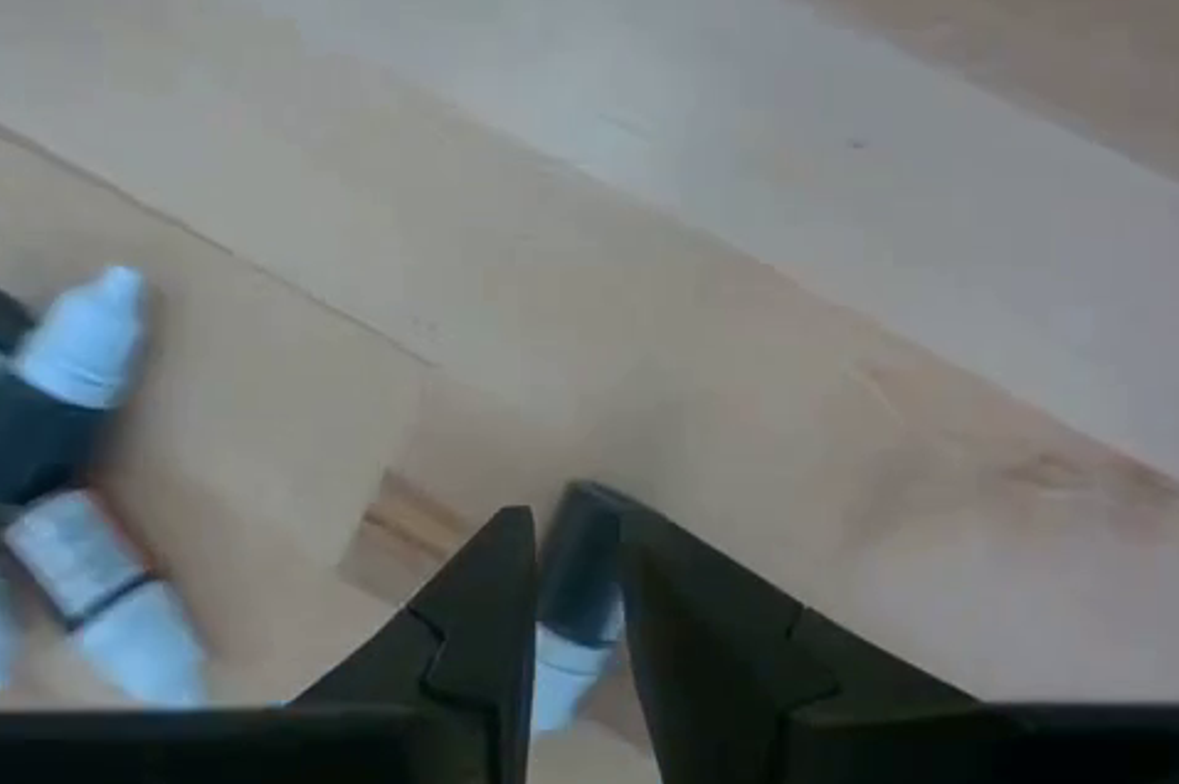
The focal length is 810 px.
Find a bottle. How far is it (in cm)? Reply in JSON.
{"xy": [573, 597], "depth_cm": 13.6}
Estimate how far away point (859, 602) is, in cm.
14.0
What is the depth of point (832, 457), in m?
0.141
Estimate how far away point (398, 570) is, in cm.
15.2
